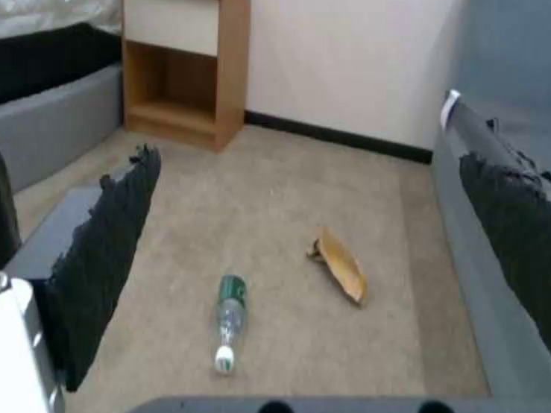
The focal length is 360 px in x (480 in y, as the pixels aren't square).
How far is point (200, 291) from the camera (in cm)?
79.1
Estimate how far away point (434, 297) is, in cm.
85.9
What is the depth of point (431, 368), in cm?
69.4
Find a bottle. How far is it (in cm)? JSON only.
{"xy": [228, 322], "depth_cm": 67.7}
